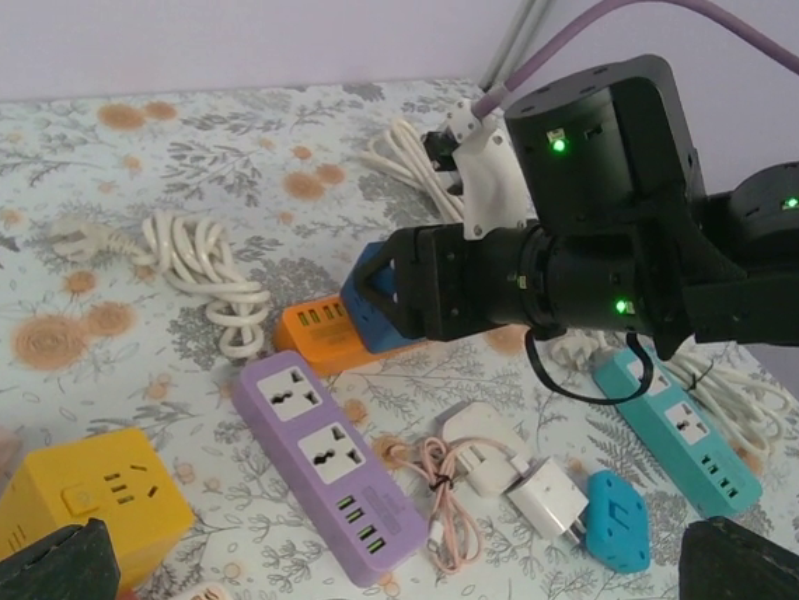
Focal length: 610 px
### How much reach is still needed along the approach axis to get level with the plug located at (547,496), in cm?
26.6

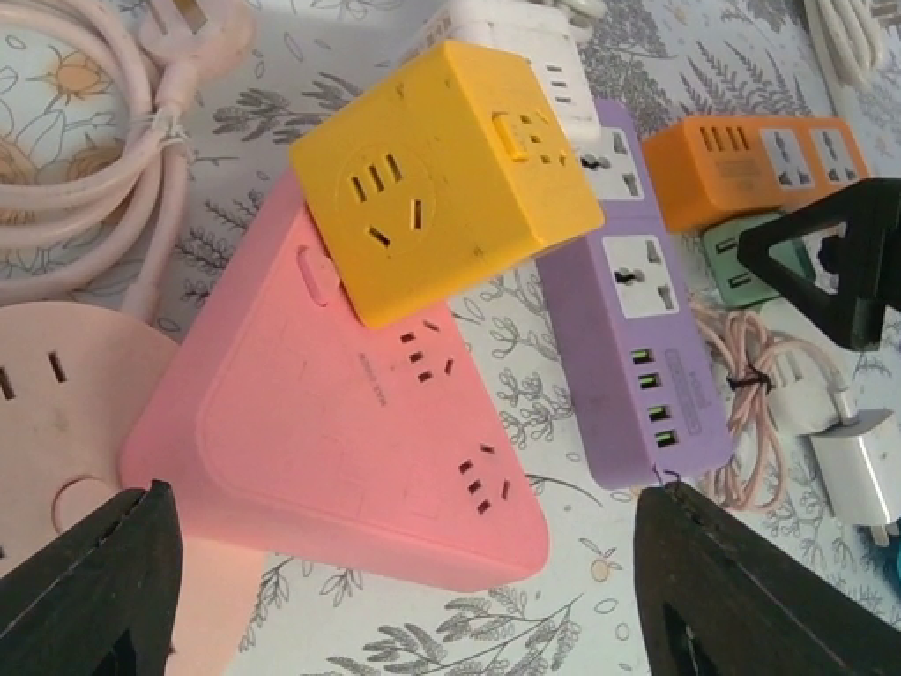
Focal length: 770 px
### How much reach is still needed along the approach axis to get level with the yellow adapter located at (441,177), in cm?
11.3

